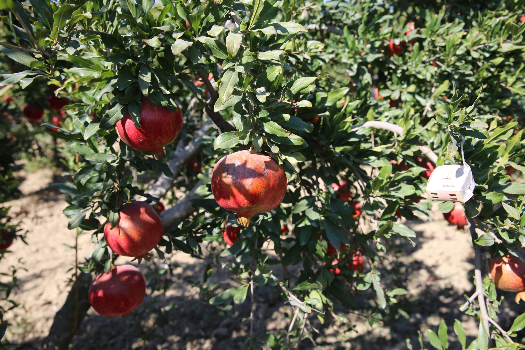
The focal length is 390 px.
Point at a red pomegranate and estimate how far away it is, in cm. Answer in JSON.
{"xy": [248, 184], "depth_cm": 46.7}
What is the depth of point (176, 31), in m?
0.502
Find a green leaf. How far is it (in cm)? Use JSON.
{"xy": [228, 84], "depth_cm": 44.9}
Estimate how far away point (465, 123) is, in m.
0.514
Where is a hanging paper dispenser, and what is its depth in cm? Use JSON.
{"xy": [451, 182], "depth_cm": 48.7}
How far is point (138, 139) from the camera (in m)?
0.536
